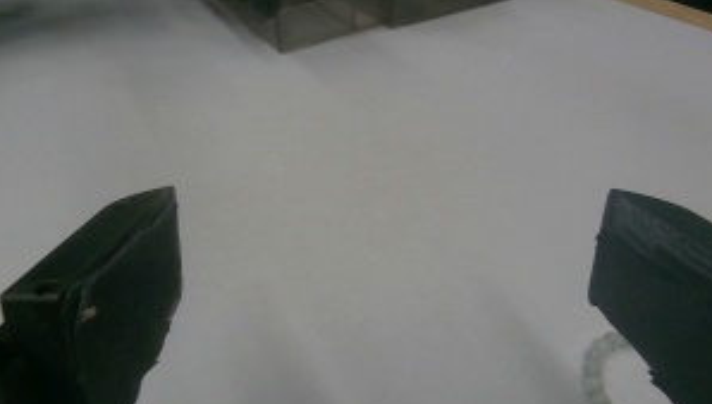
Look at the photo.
- Is pixel (230, 343) nearer the camera than pixel (111, 228) is?
A) No
B) Yes
- A
- Which one is farther, camera-wise: pixel (209, 378) or pixel (254, 108)?
A) pixel (254, 108)
B) pixel (209, 378)
- A
- Work out how far pixel (84, 398) is from the camera's viewpoint.
A) 65 millimeters
B) 45 millimeters
- A
- At what distance from the camera does pixel (357, 158) appear?
A) 271 millimeters
B) 505 millimeters
C) 942 millimeters
D) 1758 millimeters
- A
- What's the z-distance of pixel (605, 39) from the camera?
A) 574 millimeters
B) 386 millimeters
C) 175 millimeters
D) 260 millimeters
- B
- Say how far pixel (230, 343) is from pixel (84, 398).
A) 123 millimeters
B) 176 millimeters
- A
